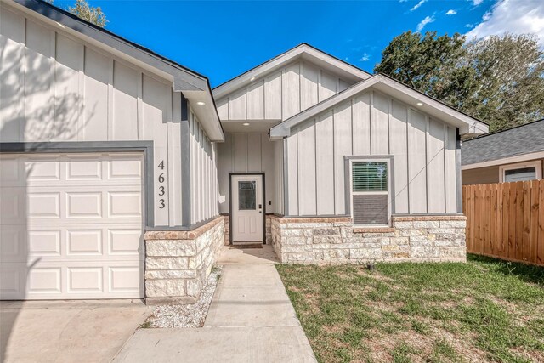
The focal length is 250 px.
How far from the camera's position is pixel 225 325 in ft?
10.4

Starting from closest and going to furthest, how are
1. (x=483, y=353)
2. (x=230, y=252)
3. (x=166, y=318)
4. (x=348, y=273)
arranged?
(x=483, y=353), (x=166, y=318), (x=348, y=273), (x=230, y=252)

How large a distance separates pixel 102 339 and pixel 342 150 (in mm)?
5389

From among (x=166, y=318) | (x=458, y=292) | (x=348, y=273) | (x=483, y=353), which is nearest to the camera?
(x=483, y=353)

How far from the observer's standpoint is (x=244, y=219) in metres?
8.38

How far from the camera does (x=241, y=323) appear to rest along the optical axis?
10.6ft

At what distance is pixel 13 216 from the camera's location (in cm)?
383

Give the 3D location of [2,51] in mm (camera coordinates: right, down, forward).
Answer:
(-3996, -1932, 3734)

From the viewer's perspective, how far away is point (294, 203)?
5.89 m

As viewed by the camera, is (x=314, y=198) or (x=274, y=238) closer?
(x=314, y=198)

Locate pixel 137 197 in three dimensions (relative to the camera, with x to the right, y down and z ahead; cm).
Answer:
(-208, 25, 388)

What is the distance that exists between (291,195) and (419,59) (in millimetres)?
19991

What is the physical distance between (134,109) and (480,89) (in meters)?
25.3

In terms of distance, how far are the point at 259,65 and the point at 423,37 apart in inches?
737

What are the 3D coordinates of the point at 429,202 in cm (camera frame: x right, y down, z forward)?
(376, 51, 599)

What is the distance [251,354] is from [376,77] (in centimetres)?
581

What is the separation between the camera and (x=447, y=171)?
19.7ft

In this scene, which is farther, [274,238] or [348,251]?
[274,238]

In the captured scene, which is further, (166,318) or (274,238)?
(274,238)

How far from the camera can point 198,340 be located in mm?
2842

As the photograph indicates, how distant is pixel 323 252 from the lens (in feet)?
19.3

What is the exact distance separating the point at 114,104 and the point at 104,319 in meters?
3.05

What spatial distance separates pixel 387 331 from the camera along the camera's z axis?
2984 mm
